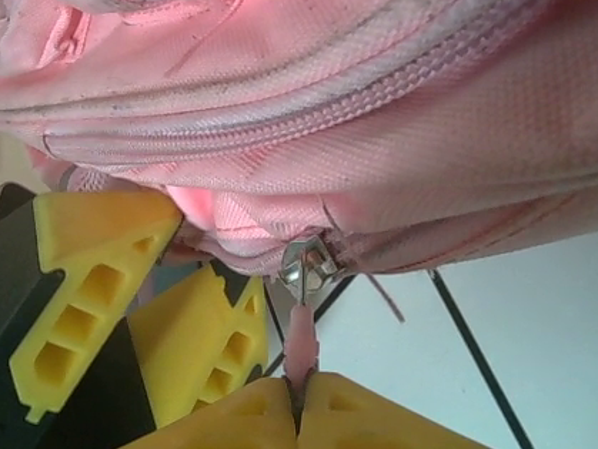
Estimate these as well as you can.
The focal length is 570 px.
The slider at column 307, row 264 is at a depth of 10.2 centimetres.
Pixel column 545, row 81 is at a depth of 6.8 centimetres.
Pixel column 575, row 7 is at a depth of 6.3 centimetres.
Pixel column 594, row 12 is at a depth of 6.3 centimetres.
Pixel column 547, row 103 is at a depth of 6.9 centimetres.
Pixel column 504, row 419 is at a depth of 14.9 centimetres.
